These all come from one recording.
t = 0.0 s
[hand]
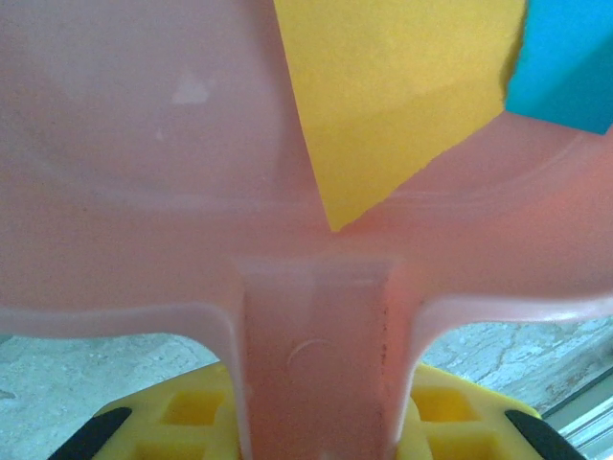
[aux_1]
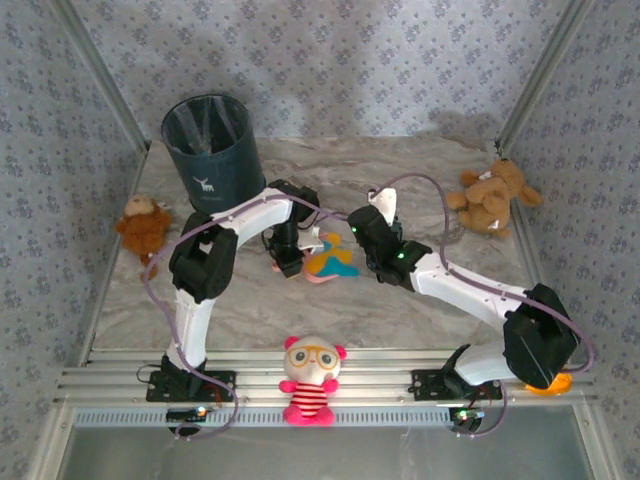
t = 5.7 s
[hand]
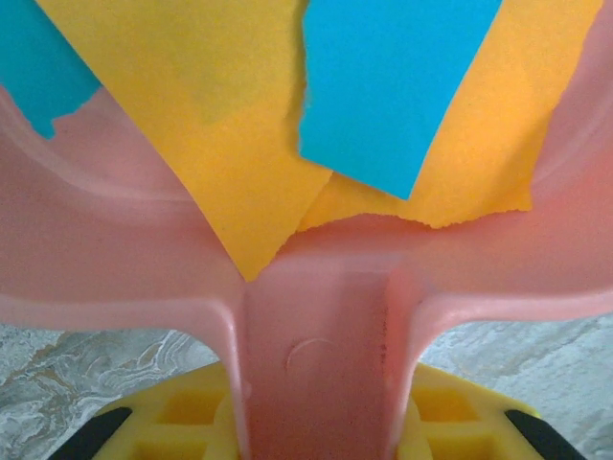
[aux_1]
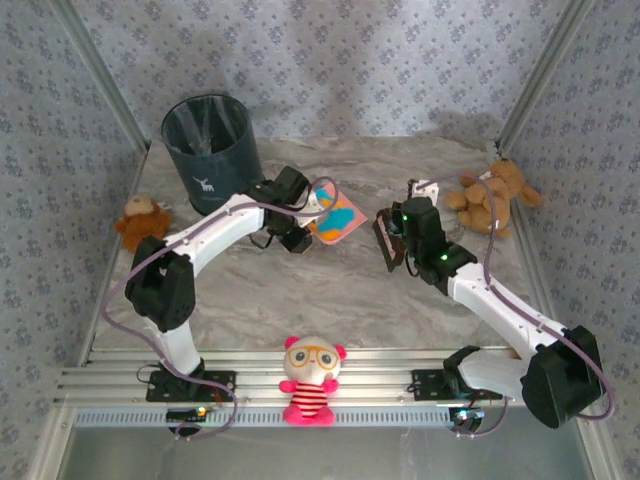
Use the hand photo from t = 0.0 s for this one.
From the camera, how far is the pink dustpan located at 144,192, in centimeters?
7.4 cm
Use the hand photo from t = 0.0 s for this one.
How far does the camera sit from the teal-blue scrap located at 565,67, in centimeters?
6.9 cm
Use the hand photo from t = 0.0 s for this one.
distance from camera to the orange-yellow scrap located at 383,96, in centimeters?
7.1 cm
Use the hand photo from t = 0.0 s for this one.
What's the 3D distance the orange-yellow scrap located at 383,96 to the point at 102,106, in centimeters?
5.4 cm
